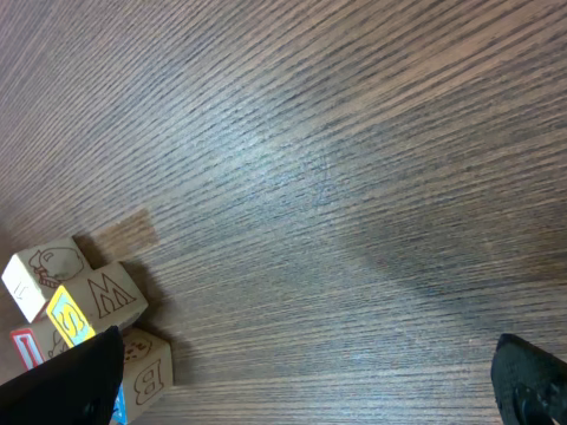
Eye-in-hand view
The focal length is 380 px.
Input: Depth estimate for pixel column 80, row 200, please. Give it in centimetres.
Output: 20.9
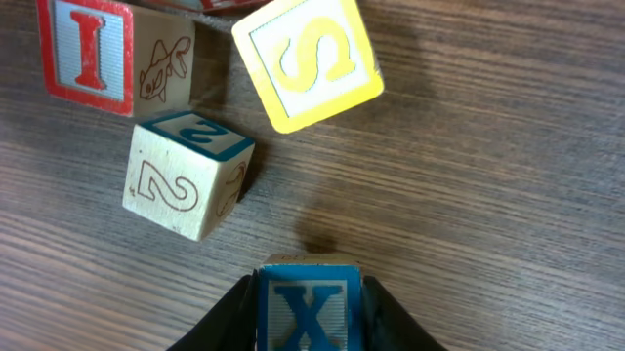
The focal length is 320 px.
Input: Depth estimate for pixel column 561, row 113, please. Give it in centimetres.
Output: 9.4
